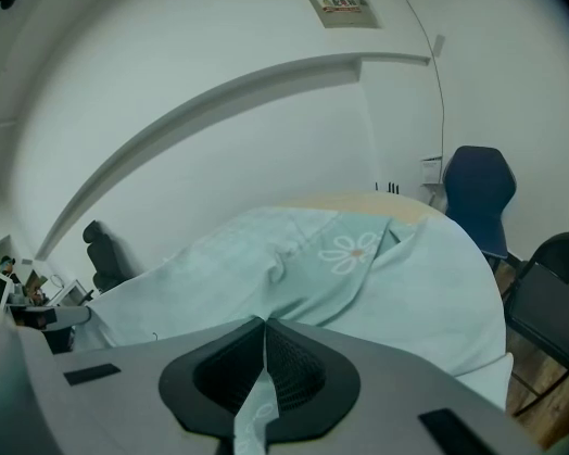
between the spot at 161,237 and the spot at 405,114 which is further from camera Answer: the spot at 161,237
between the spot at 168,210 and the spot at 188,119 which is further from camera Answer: the spot at 168,210
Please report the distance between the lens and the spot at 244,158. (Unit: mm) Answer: 1015 mm
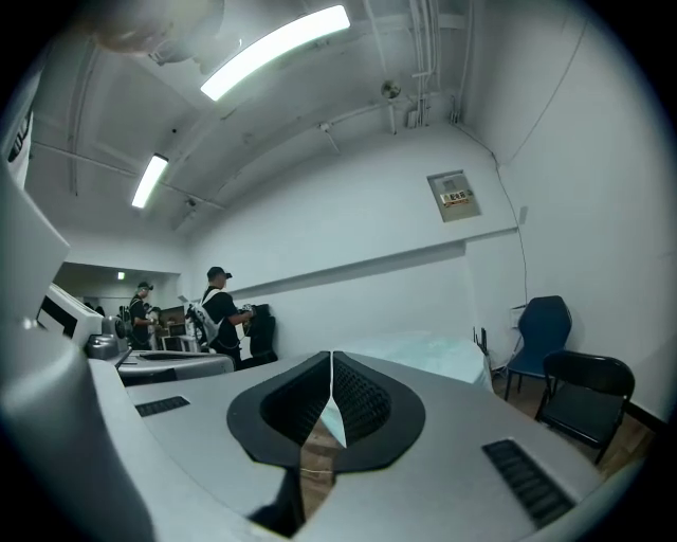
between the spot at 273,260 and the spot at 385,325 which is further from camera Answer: the spot at 273,260
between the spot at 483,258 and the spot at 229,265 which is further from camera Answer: the spot at 229,265
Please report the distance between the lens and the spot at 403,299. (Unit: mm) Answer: 1550 mm
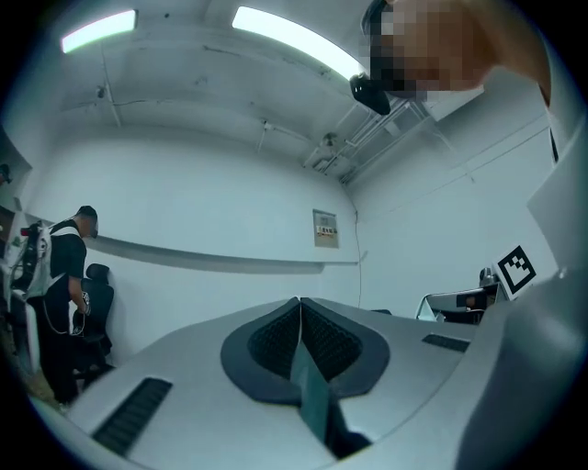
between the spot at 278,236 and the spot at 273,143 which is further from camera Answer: the spot at 273,143
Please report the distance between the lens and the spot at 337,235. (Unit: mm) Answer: 1992 mm
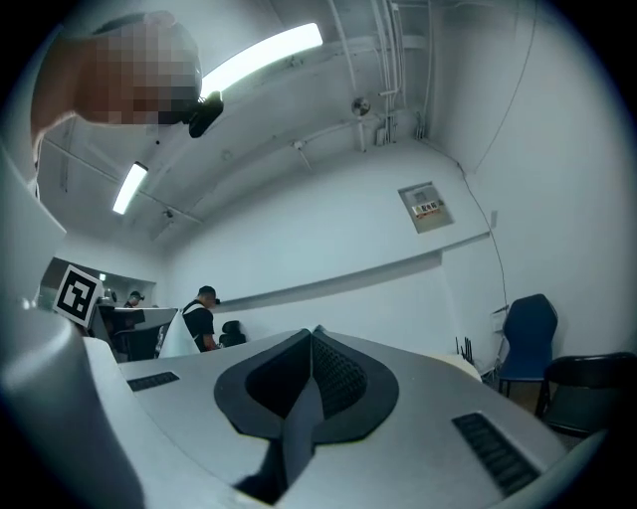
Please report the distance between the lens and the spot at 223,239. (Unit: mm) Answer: 2017 mm
